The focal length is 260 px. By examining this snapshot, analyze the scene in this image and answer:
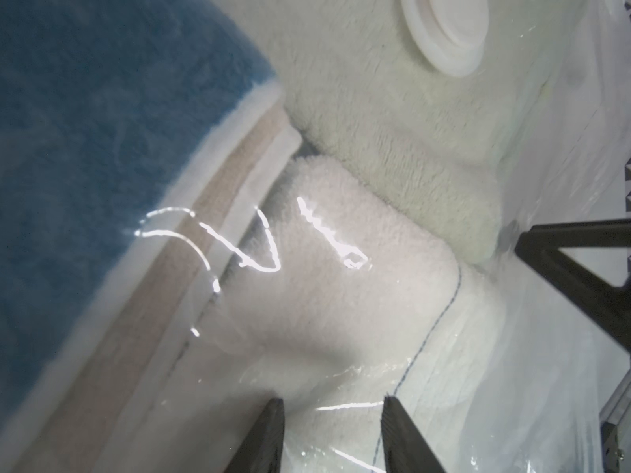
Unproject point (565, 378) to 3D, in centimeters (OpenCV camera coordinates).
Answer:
(28.1, 15.0, 30.0)

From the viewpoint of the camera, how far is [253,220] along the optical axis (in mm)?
80

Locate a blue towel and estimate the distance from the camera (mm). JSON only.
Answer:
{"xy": [41, 164], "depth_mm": 51}

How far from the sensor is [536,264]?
6.63 inches

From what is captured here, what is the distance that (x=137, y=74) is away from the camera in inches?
2.25

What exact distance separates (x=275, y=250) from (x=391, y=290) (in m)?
0.052

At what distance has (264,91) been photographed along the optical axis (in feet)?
0.229

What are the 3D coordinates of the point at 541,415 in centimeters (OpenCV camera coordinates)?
(23.1, 17.1, 27.0)

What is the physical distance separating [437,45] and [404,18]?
0.063 feet

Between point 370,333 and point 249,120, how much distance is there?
8.7cm

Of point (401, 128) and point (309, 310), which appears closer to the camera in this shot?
point (309, 310)

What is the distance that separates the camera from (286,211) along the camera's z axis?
0.084 m

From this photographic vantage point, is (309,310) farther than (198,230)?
Yes

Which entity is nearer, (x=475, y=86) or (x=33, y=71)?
(x=33, y=71)

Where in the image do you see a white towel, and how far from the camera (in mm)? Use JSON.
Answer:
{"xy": [349, 294], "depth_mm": 101}

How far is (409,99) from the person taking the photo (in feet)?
0.417

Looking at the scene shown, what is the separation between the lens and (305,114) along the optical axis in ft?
0.309

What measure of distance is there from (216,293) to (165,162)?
3.8 centimetres

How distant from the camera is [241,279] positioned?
0.083m
